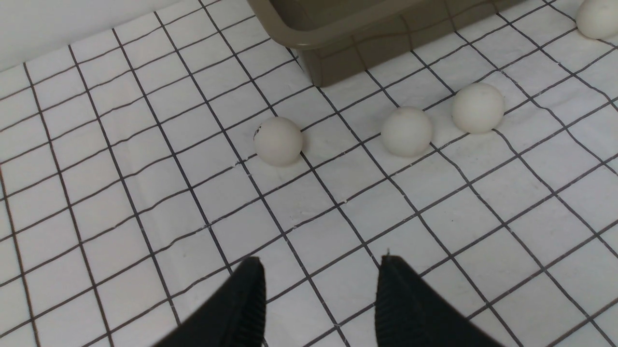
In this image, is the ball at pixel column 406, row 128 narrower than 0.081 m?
Yes.
